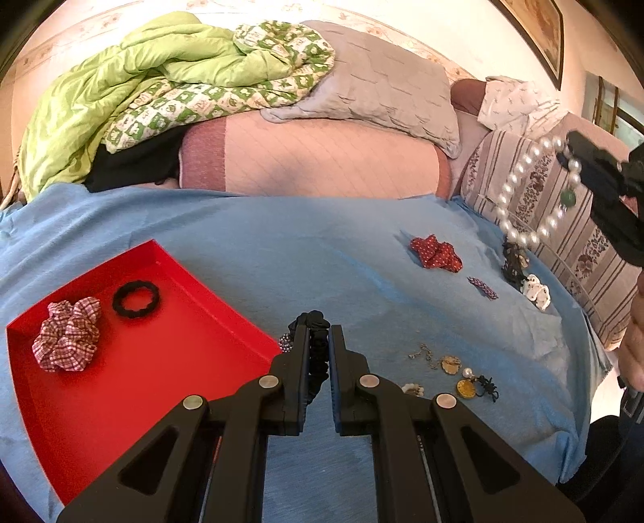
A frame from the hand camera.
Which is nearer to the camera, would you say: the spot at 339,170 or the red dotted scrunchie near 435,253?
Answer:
Depth-wise, of the spot at 339,170 and the red dotted scrunchie near 435,253, the nearer is the red dotted scrunchie near 435,253.
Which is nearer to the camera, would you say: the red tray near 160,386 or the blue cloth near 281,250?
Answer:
Depth-wise, of the red tray near 160,386 and the blue cloth near 281,250, the nearer is the red tray.
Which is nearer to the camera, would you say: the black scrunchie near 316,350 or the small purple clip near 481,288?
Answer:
Depth-wise, of the black scrunchie near 316,350 and the small purple clip near 481,288, the nearer is the black scrunchie.
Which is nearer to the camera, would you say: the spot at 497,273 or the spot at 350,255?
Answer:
Depth-wise, of the spot at 497,273 and the spot at 350,255, the nearer is the spot at 350,255.
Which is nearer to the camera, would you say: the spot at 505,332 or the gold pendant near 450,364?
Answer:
Depth-wise, of the spot at 505,332 and the gold pendant near 450,364, the nearer is the gold pendant near 450,364.
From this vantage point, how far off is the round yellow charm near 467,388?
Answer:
The round yellow charm near 467,388 appears at a camera distance of 21.1 cm.
